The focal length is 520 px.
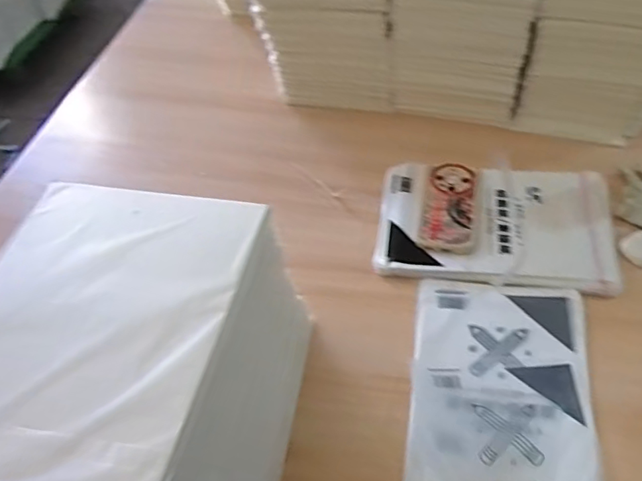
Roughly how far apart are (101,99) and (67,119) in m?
0.078

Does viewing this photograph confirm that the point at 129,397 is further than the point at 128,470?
Yes

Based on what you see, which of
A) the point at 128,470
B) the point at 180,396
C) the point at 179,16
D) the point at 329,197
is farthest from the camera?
the point at 179,16

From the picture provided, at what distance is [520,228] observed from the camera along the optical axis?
71.5 centimetres

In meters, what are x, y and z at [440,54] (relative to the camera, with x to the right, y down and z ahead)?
(0.190, -0.279, 0.840)

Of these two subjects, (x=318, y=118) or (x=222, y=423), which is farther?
(x=318, y=118)

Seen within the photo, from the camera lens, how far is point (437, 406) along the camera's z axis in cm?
55.6

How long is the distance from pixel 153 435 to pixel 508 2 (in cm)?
70.3

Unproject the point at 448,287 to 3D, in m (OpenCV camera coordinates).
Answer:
(0.171, 0.064, 0.675)

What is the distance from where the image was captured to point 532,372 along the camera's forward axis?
1.903 ft

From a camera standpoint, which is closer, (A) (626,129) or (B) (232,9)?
(A) (626,129)

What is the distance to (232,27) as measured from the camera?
1183mm

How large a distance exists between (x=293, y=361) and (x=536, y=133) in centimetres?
58.9

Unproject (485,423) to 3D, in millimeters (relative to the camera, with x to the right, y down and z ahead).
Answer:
(183, 204, 534)

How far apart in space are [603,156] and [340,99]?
454 millimetres

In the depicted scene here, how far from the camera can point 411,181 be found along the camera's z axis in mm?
802

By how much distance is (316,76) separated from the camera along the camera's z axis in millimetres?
930

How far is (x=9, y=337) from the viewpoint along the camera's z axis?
37.3cm

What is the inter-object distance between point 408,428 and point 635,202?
0.477m

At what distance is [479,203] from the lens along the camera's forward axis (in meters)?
0.746

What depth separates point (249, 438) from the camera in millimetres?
441

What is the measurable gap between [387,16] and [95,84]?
585 millimetres

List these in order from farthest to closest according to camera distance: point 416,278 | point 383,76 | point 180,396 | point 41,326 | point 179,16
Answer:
1. point 179,16
2. point 383,76
3. point 416,278
4. point 41,326
5. point 180,396
